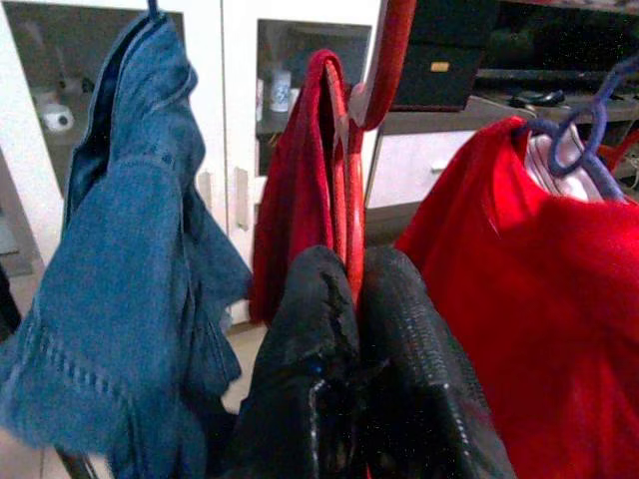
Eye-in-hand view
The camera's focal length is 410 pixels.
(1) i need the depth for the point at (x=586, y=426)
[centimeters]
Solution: 22 cm
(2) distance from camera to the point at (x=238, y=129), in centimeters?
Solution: 78 cm
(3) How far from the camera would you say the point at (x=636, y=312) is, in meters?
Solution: 0.20 m
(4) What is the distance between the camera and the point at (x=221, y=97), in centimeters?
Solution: 74 cm
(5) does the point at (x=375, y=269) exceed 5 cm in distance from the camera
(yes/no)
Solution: Yes
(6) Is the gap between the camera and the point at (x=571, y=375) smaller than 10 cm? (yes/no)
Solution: No
